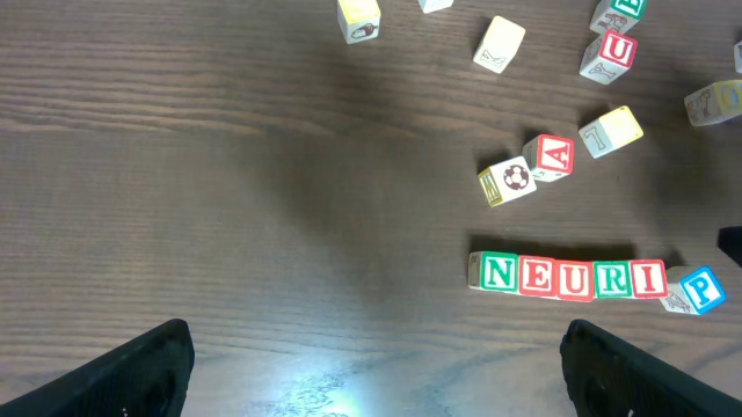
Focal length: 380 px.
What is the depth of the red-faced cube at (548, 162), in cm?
30.7
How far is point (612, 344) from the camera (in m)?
0.078
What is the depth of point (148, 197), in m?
0.305
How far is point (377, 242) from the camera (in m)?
0.313
